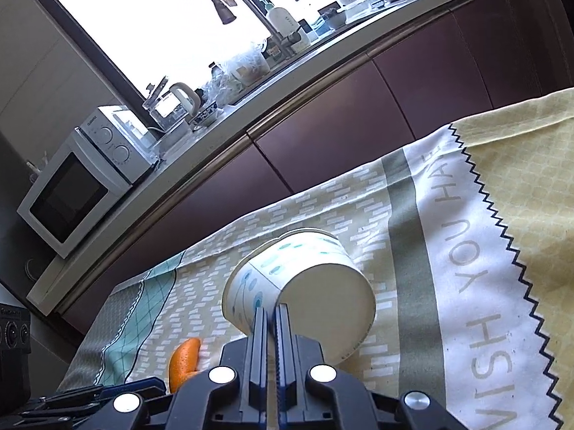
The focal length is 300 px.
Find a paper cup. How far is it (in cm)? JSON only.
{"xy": [305, 270], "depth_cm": 12.6}
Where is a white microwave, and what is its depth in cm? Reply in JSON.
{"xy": [99, 161], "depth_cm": 71.5}
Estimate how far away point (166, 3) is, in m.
0.919
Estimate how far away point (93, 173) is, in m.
0.717
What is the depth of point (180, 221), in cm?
64.2
